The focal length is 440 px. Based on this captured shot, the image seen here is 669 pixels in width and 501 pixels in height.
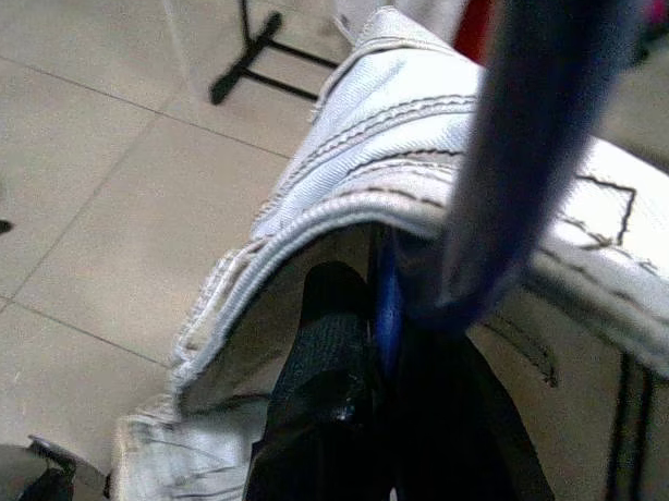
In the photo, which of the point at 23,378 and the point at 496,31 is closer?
the point at 496,31

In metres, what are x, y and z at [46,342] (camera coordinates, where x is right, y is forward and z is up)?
(-0.533, 0.814, -0.170)

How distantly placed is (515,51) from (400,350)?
4.7 centimetres

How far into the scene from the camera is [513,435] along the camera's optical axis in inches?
2.47

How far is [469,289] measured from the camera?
72 mm

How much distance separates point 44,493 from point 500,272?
52.0cm

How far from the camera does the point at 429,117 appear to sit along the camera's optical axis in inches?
3.40

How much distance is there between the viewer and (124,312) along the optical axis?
0.846 metres

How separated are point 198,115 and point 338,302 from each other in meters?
1.098

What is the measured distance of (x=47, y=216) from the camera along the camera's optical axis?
92.2 centimetres

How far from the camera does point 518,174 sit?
0.215 feet

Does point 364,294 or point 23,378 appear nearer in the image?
point 364,294

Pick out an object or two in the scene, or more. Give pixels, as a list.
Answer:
- blue hanger (531, 119)

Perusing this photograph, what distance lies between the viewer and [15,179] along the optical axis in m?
0.954

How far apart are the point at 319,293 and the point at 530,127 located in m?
0.043

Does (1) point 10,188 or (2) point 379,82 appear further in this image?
(1) point 10,188

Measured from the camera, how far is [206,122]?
1060 millimetres

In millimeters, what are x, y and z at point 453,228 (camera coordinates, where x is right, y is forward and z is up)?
(20, 72, 4)
